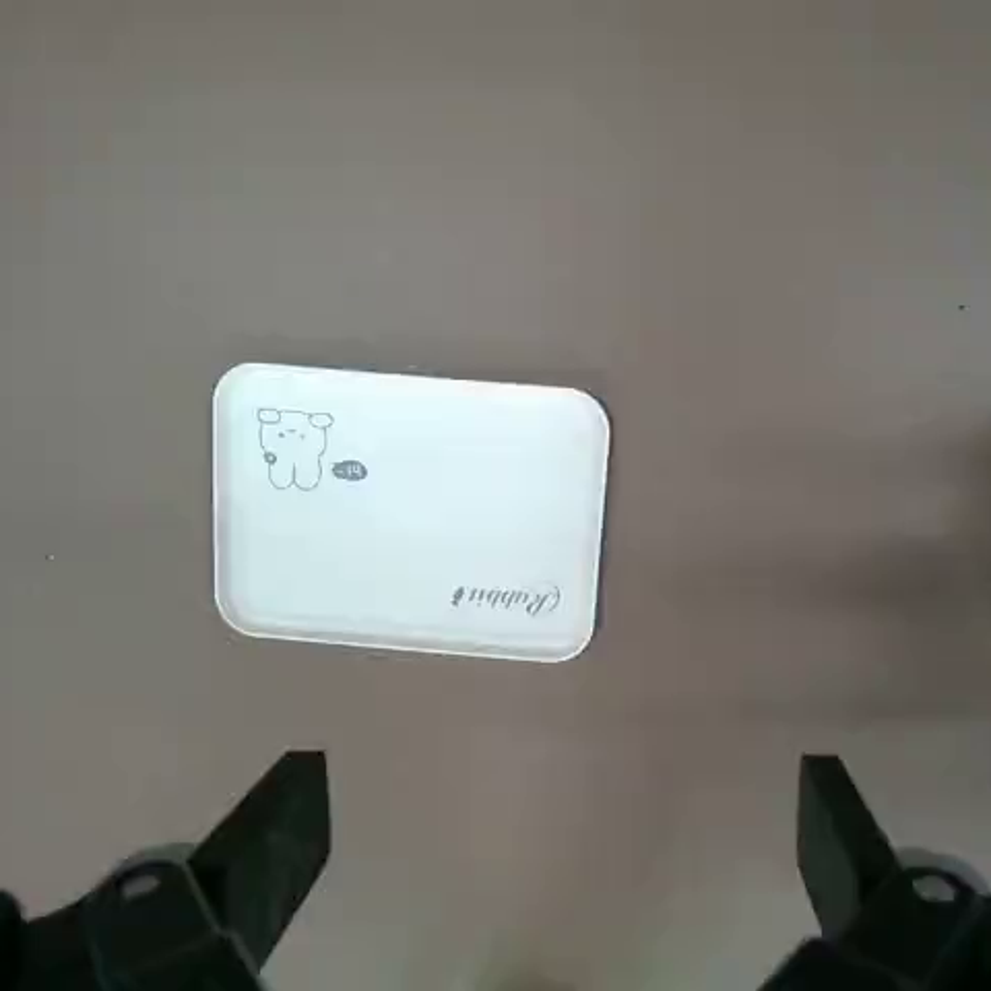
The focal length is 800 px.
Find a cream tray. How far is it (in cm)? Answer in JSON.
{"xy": [411, 513], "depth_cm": 63.9}
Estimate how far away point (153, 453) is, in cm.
63.5
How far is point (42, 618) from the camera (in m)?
0.661
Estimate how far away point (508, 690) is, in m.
0.668
